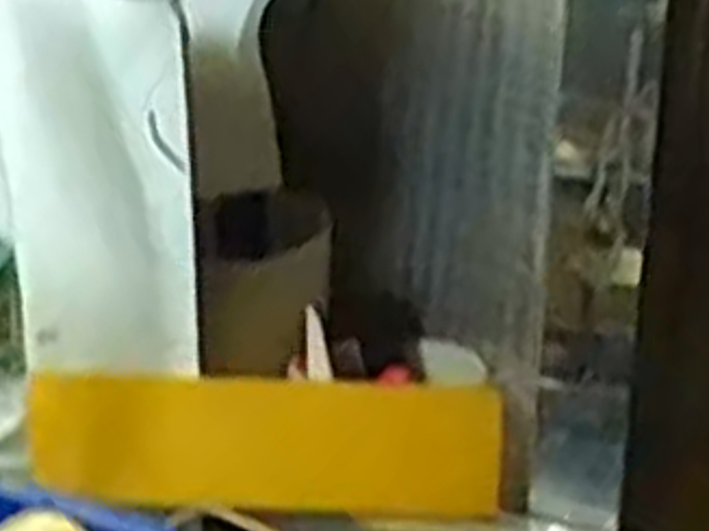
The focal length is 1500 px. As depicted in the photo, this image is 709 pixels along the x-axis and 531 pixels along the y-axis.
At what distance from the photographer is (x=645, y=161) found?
0.521 metres

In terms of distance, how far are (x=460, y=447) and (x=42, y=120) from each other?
20.6 cm

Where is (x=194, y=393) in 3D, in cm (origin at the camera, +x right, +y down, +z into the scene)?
(-6.3, 5.0, 58.5)

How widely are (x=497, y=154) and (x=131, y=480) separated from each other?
0.202 metres

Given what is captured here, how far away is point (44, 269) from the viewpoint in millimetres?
621

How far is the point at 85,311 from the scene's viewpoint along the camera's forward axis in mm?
615

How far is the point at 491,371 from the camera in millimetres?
662

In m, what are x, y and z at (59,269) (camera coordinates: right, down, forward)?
(-0.121, 0.002, 0.615)

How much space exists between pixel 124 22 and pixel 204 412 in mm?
153

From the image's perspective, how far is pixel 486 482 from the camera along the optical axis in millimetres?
581

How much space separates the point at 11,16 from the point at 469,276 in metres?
0.224

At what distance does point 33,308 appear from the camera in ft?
2.065

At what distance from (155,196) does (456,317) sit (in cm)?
16.3

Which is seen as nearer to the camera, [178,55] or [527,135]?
[178,55]

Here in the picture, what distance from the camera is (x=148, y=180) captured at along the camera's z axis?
0.573 m

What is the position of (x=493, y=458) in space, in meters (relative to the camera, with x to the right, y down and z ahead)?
(0.054, 0.075, 0.582)

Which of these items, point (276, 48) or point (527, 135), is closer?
point (527, 135)

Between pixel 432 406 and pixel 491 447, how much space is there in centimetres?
3.1

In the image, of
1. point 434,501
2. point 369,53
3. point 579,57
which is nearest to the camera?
point 579,57

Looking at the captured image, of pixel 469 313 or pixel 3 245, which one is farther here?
pixel 469 313

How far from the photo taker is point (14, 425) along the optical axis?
1.807 ft

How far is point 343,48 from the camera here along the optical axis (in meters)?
0.667

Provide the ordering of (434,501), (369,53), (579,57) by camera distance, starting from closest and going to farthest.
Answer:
1. (579,57)
2. (434,501)
3. (369,53)
